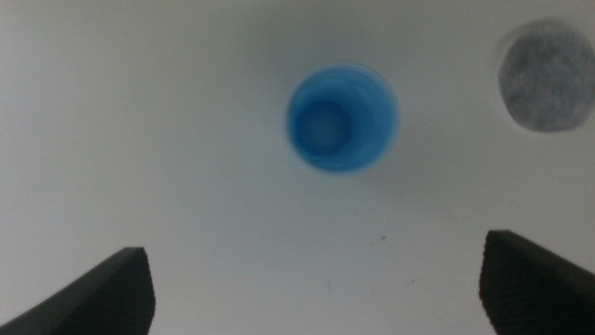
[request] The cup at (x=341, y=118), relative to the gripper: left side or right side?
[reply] Right
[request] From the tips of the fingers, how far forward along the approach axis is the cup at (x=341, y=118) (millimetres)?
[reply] 219 mm
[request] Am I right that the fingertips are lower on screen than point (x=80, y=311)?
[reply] No
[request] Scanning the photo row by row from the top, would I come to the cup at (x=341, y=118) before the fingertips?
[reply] Yes
